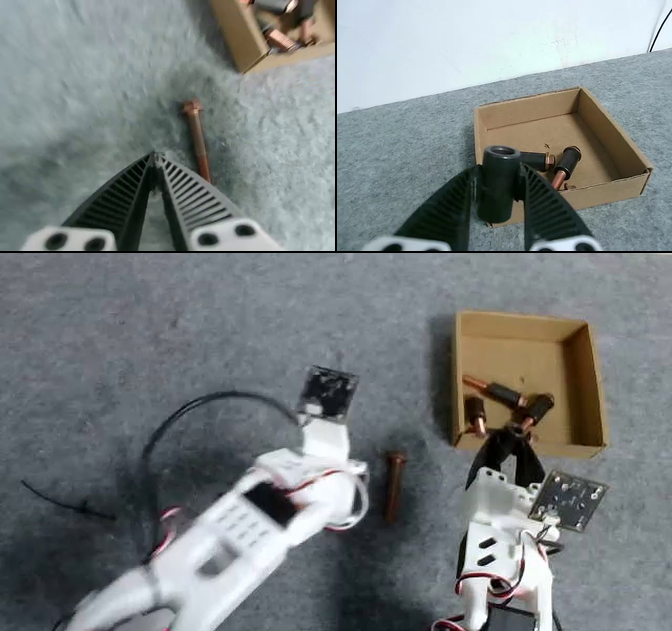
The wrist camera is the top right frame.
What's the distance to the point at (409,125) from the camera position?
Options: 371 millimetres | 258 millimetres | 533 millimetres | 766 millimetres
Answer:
371 millimetres
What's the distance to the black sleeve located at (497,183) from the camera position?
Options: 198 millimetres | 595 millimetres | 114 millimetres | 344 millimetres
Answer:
114 millimetres
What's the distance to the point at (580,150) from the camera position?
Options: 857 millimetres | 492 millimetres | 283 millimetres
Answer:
283 millimetres
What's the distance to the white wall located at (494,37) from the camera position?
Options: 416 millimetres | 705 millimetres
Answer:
416 millimetres
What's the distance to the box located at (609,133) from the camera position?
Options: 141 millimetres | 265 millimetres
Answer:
265 millimetres
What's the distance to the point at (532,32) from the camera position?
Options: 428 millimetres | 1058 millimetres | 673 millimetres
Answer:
428 millimetres
